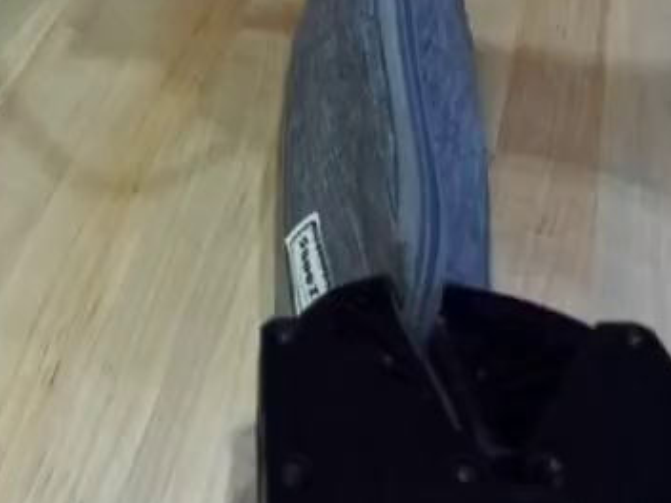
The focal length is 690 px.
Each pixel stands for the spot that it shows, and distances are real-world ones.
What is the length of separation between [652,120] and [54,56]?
0.291 meters

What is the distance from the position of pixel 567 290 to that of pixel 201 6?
0.743 feet

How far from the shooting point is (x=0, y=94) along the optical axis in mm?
314

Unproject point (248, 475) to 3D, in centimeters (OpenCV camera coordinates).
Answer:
(-3.1, 7.9, 24.5)

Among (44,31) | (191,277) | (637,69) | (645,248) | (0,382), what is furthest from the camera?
(637,69)

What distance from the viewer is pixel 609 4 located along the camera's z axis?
0.389 m

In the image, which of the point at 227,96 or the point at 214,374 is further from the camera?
the point at 227,96

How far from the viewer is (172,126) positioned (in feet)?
1.037

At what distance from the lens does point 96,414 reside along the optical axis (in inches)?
9.73

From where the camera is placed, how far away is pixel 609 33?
0.378m

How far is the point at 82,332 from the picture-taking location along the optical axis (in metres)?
0.262

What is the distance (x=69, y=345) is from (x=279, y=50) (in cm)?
18.0

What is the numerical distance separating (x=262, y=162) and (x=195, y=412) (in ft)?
0.385

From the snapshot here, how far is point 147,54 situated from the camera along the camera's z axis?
1.104ft

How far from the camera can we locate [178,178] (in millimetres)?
303

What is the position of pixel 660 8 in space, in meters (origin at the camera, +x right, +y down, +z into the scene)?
(0.170, -0.129, 0.391)

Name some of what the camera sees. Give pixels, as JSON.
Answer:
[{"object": "bag", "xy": [384, 136]}, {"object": "white label", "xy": [305, 261]}]

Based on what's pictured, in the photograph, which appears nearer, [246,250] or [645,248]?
[246,250]
